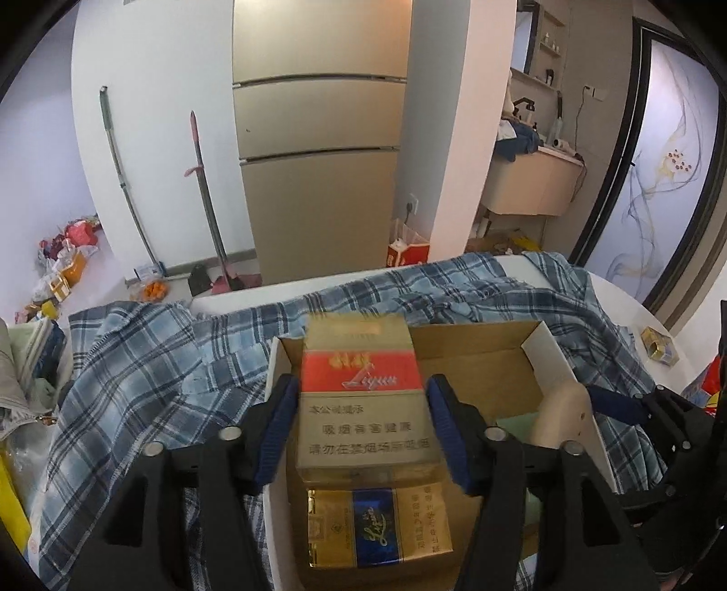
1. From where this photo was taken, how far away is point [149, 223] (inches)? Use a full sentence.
From the viewpoint of this photo, point [149, 223] is 44.2 inches away.
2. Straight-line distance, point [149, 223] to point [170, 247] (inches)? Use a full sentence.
The estimated distance from point [170, 247] to point [149, 223] is 7.7 inches.
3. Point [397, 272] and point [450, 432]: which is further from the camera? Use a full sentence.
From the camera's viewpoint, the farther of point [397, 272] and point [450, 432] is point [397, 272].
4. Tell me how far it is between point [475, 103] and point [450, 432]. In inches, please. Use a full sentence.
Taking depth into account, point [475, 103] and point [450, 432] are 46.9 inches apart.
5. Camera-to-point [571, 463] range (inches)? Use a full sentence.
The picture puts point [571, 463] at a depth of 2.1 inches.
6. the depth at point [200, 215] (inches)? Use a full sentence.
The camera sees point [200, 215] at a depth of 48.0 inches.
